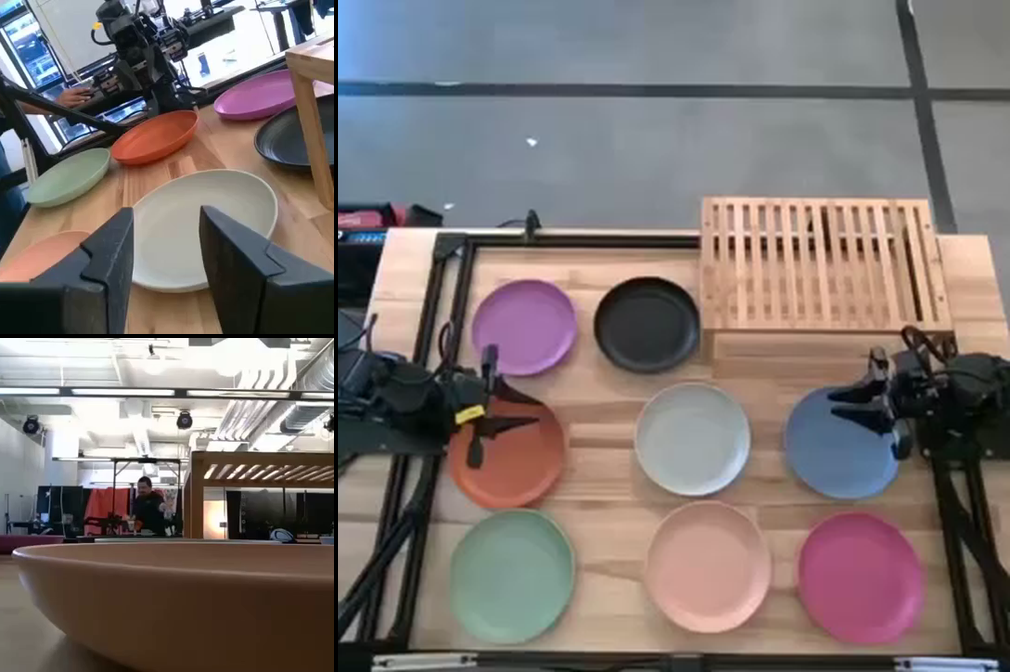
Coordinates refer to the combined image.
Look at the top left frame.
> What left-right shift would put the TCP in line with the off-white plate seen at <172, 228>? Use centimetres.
right 3.3cm
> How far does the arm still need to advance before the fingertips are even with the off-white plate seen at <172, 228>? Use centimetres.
about 23.9cm
